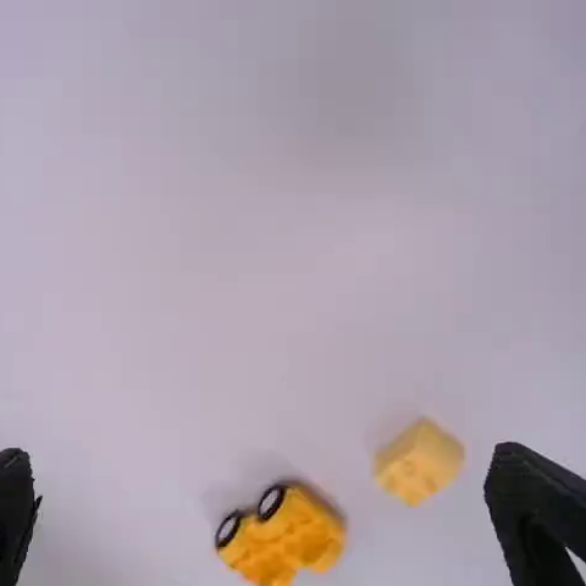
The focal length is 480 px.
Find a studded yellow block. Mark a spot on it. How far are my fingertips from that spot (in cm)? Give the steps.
Where the fingertips would meet: pixel (262, 474), depth ≈ 9.5 cm
Studded yellow block: pixel (419, 464), depth ≈ 28.5 cm
Ahead = object depth - fingertip depth = 28.5 - 9.5 = 19.0 cm
Right of the fingertips ≈ 9.5 cm
Down from the fingertips ≈ 6.4 cm
Distance = √(ahead² + right² + down²) = √(19.0² + 9.5² + 6.4²) = 22.2 cm
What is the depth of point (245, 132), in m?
0.244
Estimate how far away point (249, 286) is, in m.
0.278
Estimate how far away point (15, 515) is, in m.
0.089
